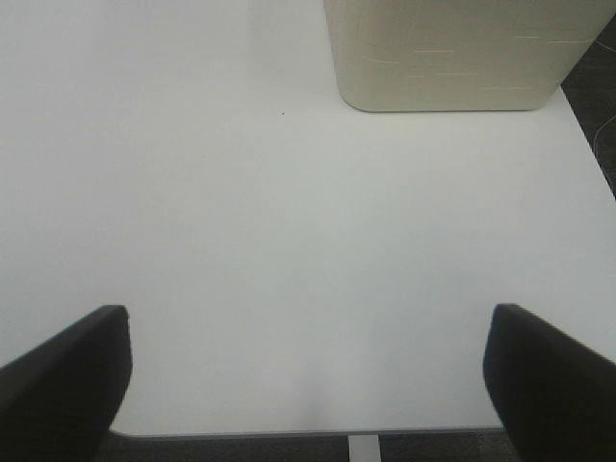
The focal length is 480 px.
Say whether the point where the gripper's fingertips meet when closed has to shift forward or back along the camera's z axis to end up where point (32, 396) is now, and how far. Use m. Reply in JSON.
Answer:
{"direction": "back", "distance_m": 0.041}

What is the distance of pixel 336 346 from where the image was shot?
0.34 m

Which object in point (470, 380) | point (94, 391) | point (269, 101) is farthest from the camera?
point (269, 101)

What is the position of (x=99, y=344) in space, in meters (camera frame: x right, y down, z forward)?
(-0.044, 0.027, 0.102)

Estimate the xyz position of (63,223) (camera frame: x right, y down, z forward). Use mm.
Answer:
(-188, 7, 373)

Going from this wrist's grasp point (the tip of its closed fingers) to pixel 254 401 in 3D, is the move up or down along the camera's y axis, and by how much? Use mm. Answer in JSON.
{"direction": "down", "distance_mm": 90}

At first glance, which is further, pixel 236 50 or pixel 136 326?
pixel 236 50

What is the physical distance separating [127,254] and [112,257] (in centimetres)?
1.1

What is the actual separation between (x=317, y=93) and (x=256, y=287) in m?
0.22

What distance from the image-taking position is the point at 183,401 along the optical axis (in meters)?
0.31

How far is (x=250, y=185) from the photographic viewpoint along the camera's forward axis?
409mm

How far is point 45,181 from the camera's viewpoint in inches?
15.50

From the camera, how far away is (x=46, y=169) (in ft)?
1.31

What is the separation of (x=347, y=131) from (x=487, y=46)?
0.14m

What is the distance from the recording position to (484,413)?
1.045ft

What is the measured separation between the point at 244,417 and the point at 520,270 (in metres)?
0.23

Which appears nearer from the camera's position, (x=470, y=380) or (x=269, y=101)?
(x=470, y=380)

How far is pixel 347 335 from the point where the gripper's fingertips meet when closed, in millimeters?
229

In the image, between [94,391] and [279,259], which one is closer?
[94,391]

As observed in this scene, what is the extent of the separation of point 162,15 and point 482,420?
1.606 feet

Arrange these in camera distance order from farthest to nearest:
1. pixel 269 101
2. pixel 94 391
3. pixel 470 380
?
pixel 269 101, pixel 470 380, pixel 94 391

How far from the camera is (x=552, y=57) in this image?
41.2 cm

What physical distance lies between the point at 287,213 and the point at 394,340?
131mm

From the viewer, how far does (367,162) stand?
43.4 centimetres

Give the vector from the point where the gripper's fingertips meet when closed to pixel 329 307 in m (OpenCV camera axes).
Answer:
(0.016, 0.037, 0.232)

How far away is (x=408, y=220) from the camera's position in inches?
15.79

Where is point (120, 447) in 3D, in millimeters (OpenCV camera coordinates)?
(-114, 141, 295)
